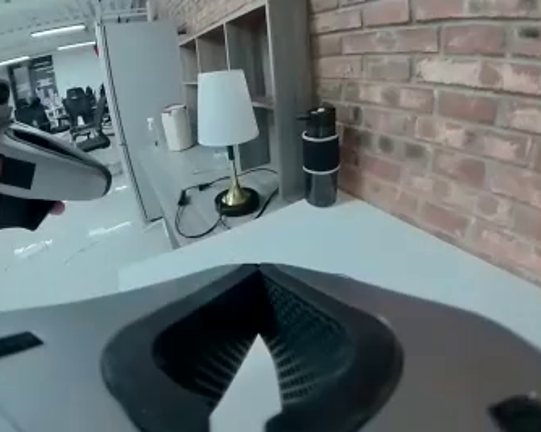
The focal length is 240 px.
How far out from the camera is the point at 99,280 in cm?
146.6

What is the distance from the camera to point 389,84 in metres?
0.44

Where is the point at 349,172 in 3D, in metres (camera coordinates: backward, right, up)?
(-0.646, 0.214, 0.112)

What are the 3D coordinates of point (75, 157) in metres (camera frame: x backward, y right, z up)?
(-0.151, -0.147, 0.036)

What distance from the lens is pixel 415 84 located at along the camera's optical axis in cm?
39.2

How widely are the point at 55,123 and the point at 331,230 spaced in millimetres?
5193

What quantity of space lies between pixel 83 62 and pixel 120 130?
12.809 ft

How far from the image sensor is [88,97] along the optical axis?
10.178ft

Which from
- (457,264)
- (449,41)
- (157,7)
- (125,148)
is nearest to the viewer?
(449,41)

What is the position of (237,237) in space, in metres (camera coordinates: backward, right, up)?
(-0.567, -0.075, -0.049)

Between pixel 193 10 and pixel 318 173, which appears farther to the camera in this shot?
pixel 193 10

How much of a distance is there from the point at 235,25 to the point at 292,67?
28.9cm

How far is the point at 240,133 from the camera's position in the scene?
21.24 inches

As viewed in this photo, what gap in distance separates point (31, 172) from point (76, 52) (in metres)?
5.43

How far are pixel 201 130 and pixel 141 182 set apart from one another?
132.0cm

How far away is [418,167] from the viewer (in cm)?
46.9

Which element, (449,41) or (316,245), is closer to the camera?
(449,41)

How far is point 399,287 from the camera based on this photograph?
42.2cm

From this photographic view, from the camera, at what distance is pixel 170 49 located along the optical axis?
128.8 centimetres

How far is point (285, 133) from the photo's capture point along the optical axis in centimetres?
63.3

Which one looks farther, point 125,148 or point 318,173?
point 125,148

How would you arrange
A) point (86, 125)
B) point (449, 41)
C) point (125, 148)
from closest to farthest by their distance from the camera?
point (449, 41), point (125, 148), point (86, 125)

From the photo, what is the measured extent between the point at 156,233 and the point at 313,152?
5.376 feet
